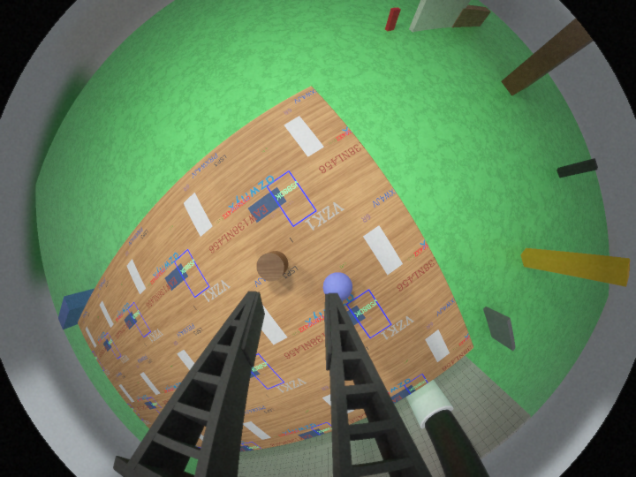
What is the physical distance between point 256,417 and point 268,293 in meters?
0.31

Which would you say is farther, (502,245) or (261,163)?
(502,245)

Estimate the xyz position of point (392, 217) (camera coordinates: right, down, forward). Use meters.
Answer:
(0.117, -0.032, 0.315)

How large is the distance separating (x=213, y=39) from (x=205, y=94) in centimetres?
79.3

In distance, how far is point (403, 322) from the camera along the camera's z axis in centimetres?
32.0

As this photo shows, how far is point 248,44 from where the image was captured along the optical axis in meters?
1.19

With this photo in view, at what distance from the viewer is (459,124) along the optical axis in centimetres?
116.6

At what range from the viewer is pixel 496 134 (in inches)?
45.41

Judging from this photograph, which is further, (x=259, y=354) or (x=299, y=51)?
(x=299, y=51)

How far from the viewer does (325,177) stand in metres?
0.32

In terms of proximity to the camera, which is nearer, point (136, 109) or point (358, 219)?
point (358, 219)

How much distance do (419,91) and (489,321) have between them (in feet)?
5.94

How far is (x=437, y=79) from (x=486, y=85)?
2.034ft

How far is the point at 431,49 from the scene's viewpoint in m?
1.14

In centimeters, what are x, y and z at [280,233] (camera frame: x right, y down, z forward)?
(-5.8, -0.7, 32.1)

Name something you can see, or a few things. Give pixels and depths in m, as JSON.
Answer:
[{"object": "cylinder", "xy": [272, 266], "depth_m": 0.288}, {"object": "ball", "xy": [338, 284], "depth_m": 0.280}]

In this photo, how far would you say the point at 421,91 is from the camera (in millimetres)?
1167

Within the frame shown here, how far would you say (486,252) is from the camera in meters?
1.19
